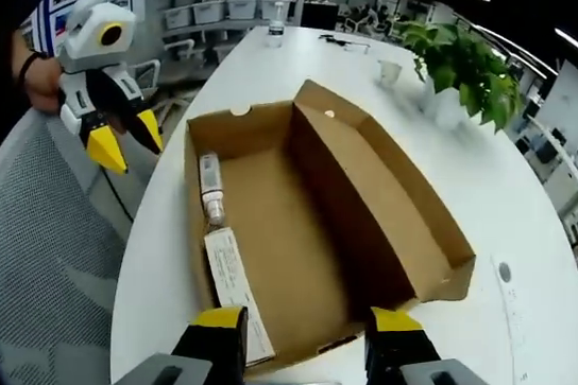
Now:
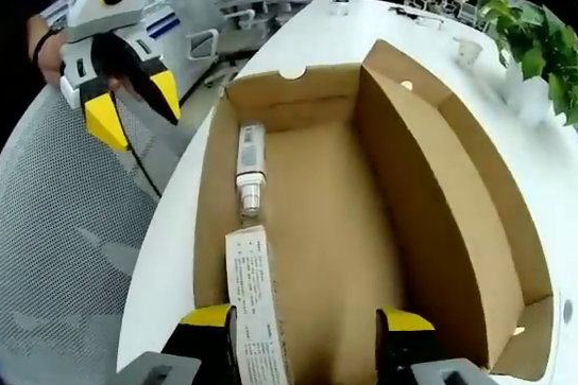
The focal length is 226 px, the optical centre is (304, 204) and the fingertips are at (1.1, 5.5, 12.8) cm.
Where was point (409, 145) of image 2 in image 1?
[331, 163]
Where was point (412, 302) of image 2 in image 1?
[352, 277]
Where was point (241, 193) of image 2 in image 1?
[207, 207]
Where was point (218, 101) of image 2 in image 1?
[181, 135]
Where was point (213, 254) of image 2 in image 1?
[199, 247]
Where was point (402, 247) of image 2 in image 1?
[338, 237]
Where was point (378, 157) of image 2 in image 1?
[310, 173]
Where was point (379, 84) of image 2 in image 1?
[306, 116]
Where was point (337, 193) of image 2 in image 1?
[281, 203]
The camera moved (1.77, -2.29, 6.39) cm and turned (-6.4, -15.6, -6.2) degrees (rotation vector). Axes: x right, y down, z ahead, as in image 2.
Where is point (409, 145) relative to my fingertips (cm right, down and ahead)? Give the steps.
In image 1: (331, 163)
Lens distortion: too large to triangulate
Depth by eye ~ 15.5 cm
Right of the camera ~ 8.0 cm
Down from the camera ~ -4.5 cm
From the fingertips = (right, down, depth) - fingertips = (8.0, -4.5, 15.5) - (1.1, 5.5, 12.8) = (6.9, -10.0, 2.7) cm
Between the fingers? no
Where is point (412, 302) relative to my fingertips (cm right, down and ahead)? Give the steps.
In image 1: (352, 277)
Lens distortion: too large to triangulate
Depth by eye ~ 16.5 cm
Right of the camera ~ 9.3 cm
Down from the camera ~ 8.5 cm
From the fingertips = (right, down, depth) - fingertips = (9.3, 8.5, 16.5) - (1.1, 5.5, 12.8) = (8.2, 3.0, 3.7) cm
Between the fingers? no
